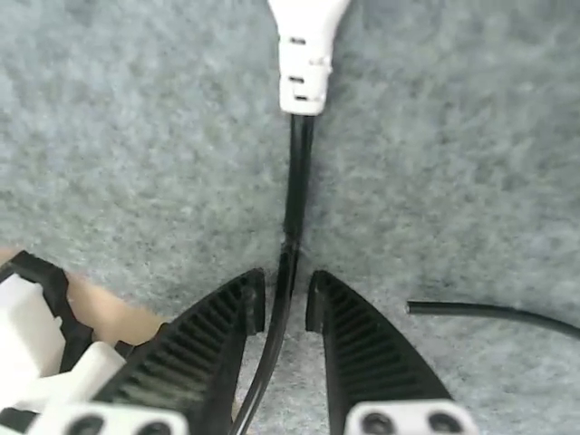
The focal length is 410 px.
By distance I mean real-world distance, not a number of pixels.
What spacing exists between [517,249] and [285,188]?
7.0cm

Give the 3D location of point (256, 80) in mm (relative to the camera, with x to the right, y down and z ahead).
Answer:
(-7, -34, 105)

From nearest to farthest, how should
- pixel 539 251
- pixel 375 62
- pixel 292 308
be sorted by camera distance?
pixel 375 62
pixel 539 251
pixel 292 308

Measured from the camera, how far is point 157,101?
0.11 metres

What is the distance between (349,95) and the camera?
4.06 inches

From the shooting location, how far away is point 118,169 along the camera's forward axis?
124 millimetres

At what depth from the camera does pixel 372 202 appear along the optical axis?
118 mm

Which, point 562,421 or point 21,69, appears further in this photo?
point 562,421

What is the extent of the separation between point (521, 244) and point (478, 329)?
3.5 centimetres

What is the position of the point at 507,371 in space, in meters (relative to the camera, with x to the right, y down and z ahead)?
(0.077, 0.055, 0.144)

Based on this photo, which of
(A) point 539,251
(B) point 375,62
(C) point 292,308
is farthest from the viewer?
(C) point 292,308

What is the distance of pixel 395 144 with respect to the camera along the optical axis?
10.8cm

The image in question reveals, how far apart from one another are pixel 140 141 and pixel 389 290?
8.9cm

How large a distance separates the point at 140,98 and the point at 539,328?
14.0cm

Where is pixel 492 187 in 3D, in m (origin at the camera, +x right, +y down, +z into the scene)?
(0.055, -0.007, 0.111)

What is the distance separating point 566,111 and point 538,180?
1.9 cm

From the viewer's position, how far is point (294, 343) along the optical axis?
0.16 m

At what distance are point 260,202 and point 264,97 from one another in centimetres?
3.2

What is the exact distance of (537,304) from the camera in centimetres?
12.9

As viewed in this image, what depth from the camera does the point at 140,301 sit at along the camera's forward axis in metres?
0.15

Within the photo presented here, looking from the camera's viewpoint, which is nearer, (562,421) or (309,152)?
(309,152)

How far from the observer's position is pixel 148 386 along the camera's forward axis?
8.3 cm
